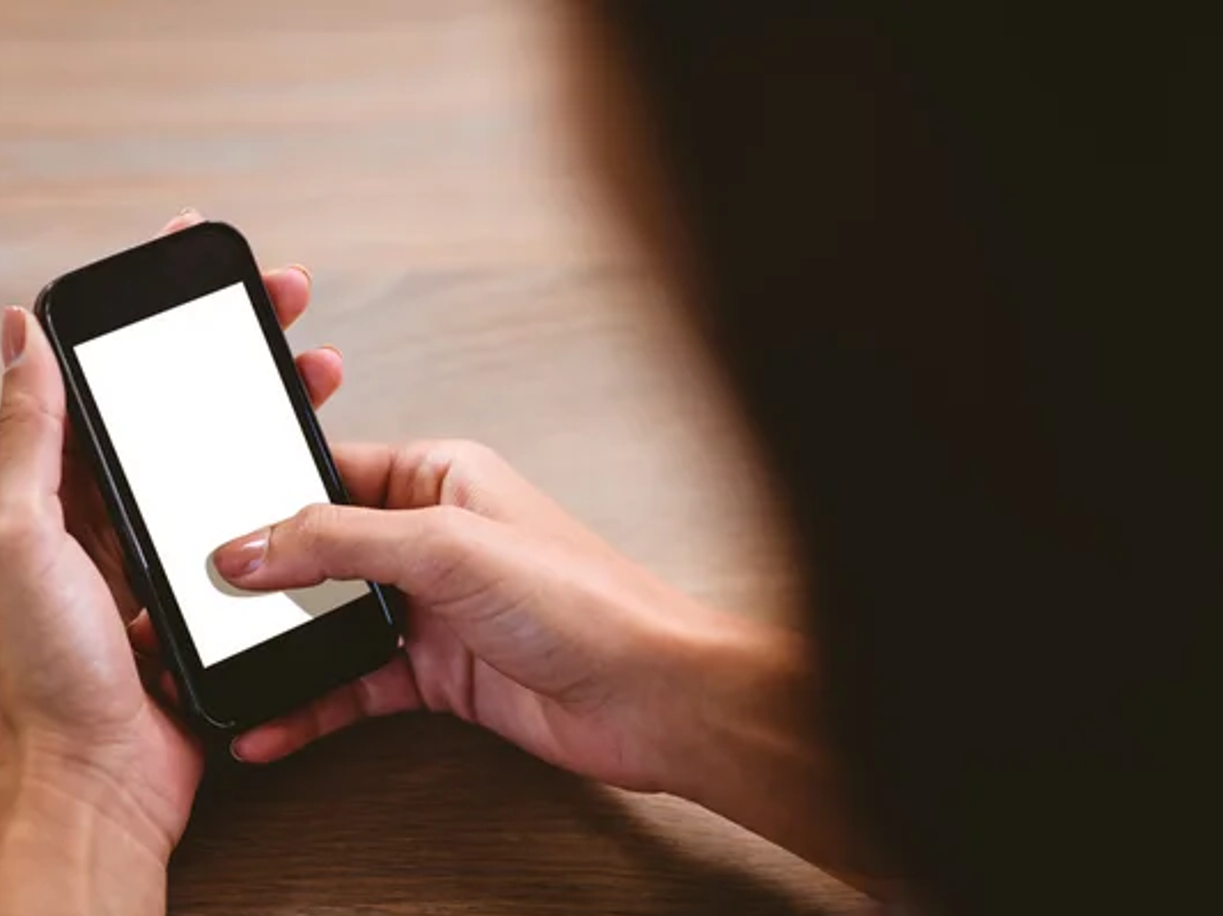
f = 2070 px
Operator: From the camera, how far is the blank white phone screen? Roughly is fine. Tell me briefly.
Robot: The z-distance from the camera to the blank white phone screen is 52 centimeters.
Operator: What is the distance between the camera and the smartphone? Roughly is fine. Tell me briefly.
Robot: Measured from the camera, the smartphone is 52 centimeters away.
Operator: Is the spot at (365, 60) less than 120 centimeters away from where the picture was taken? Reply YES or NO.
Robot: YES
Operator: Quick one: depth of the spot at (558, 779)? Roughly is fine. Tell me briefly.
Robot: The distance between the lens and the spot at (558, 779) is 52 centimeters.
